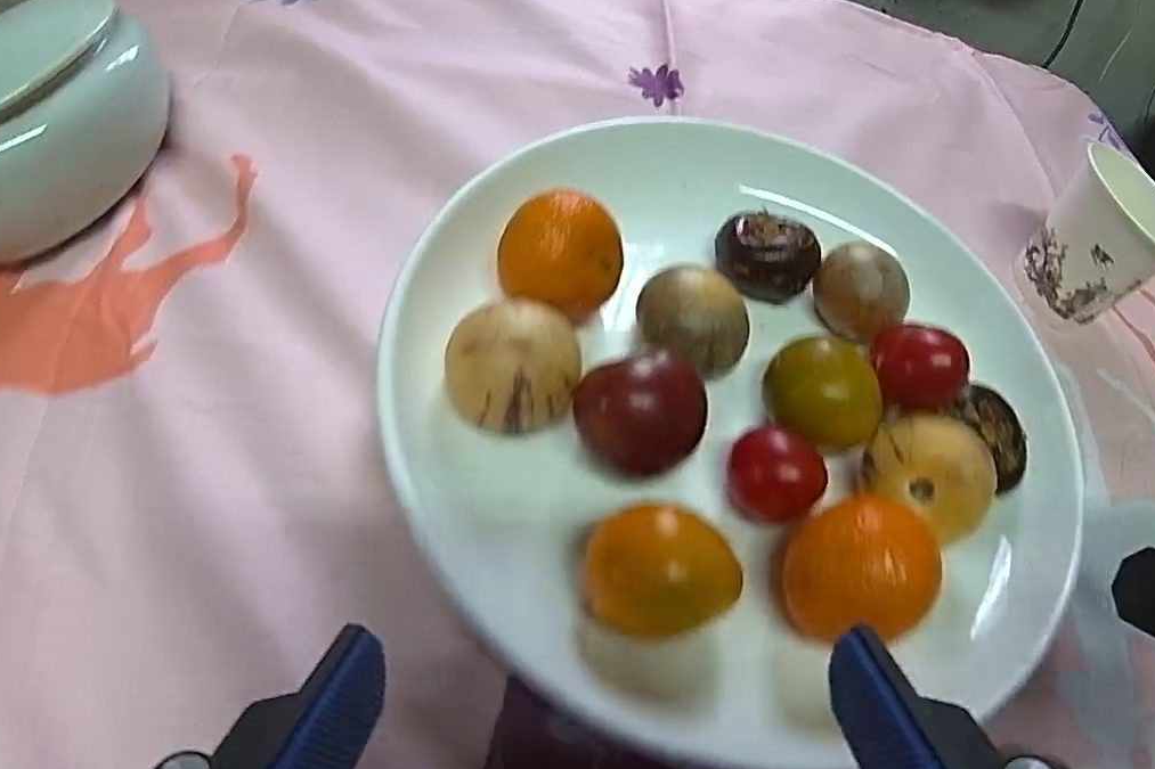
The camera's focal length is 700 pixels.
If this image were a map with north pointing up, which of the orange at x=562, y=245 or the red tomato at x=778, y=471 would lie further north? the orange
From the viewpoint of someone looking back toward the camera, is the red tomato at x=778, y=471 right of the orange at x=562, y=245? no
